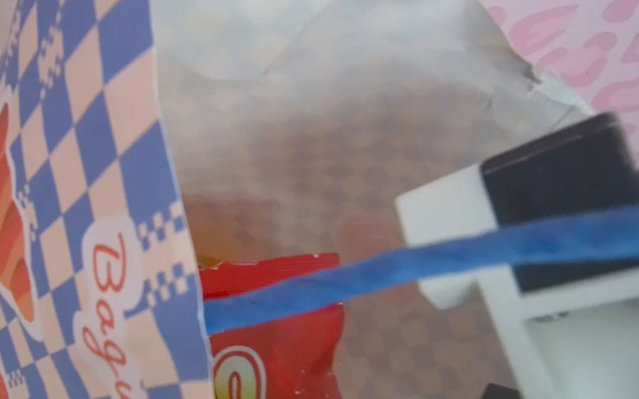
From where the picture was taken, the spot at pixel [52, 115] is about 9.2 cm away.
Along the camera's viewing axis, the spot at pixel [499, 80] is 18.7 cm out.
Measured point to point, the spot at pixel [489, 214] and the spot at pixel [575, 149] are 1.8 cm apart.
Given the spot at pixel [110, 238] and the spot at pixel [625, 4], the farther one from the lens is the spot at pixel [625, 4].
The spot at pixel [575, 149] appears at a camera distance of 11.9 cm.
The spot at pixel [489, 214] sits 12.4 cm from the camera.
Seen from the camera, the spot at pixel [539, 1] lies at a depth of 63.1 cm.
